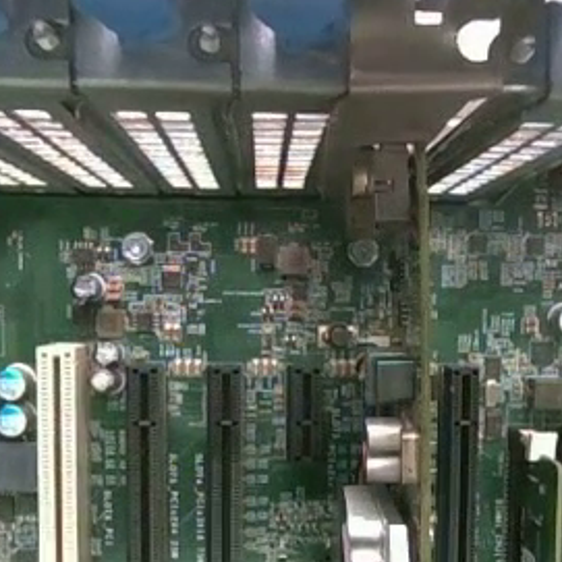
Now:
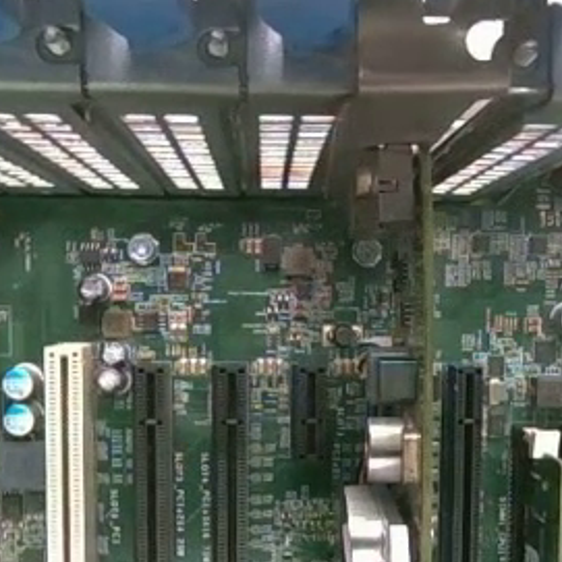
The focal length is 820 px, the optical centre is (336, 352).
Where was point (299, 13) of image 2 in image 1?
[292, 9]
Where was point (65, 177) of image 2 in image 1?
[58, 175]
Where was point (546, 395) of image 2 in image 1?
[543, 396]
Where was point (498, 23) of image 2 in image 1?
[493, 22]
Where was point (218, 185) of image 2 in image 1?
[213, 184]
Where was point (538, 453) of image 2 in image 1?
[534, 455]
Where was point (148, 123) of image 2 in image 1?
[140, 120]
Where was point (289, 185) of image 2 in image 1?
[284, 184]
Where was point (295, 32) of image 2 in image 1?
[288, 27]
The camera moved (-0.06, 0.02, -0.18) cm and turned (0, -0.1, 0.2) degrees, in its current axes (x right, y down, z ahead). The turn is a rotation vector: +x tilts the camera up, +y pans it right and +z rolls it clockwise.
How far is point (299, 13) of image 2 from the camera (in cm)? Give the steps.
In image 1: (292, 9)
Lens distortion: small
Without the rotation = (292, 9) rotated by (0, 0.1, -0.2) degrees = (292, 9)
Parallax in x = 292 - 299 = -7 px, too small to triangulate
Estimated depth ≈ 9.8 cm
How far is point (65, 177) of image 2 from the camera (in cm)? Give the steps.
In image 1: (58, 175)
Lens distortion: small
Without the rotation = (58, 175) rotated by (0, 0.1, -0.2) degrees = (59, 176)
Parallax in x = 59 - 65 = -6 px, too small to triangulate
Estimated depth ≈ 17.9 cm
